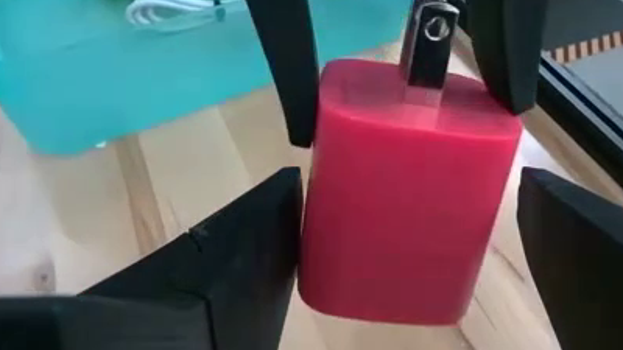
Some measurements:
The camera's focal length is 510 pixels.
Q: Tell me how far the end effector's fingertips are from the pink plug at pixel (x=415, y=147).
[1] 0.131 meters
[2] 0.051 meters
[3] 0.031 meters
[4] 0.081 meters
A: [3] 0.031 meters
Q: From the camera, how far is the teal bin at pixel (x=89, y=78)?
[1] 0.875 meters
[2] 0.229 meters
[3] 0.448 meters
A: [2] 0.229 meters
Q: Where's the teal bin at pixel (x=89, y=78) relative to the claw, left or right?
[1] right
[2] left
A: [2] left
